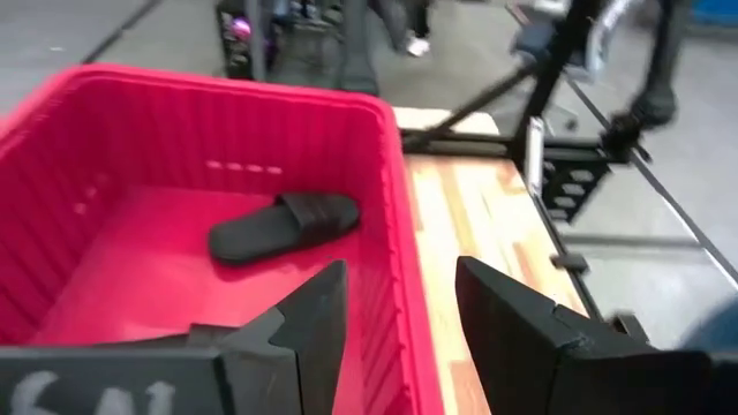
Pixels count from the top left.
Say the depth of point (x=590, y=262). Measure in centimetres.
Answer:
~189.2 cm
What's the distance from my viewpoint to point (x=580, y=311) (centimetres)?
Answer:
~57.2 cm
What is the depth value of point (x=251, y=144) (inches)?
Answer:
~23.0 in
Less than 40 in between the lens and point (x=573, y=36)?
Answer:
yep
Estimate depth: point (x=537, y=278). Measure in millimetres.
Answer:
~609 mm
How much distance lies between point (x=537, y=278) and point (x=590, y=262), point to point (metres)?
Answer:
~1.545 m
